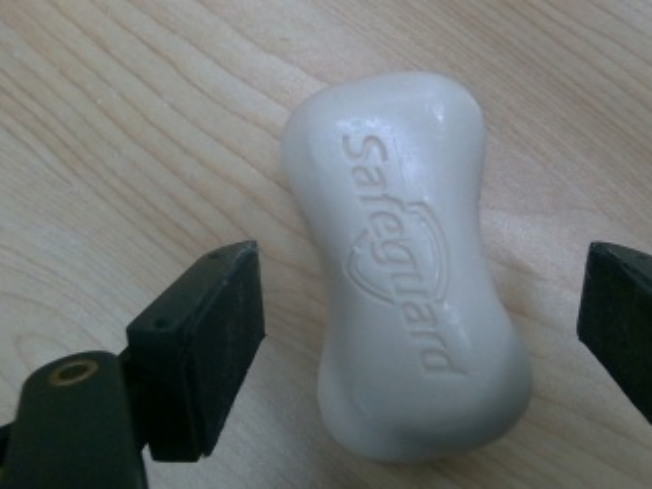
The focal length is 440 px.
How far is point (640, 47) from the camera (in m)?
0.13
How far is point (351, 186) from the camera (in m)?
0.10
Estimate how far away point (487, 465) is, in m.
0.12
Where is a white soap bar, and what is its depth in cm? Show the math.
Position in the image: (424, 373)
Opposite edges: (368, 78), (437, 455)
Size in the image = √((437 - 368)² + (455 - 78)²) = 383 px
Real size ≈ 8.7 cm
Depth = focal length · real size / size in the image = 440 · 8.7 / 383 = 10.0 cm
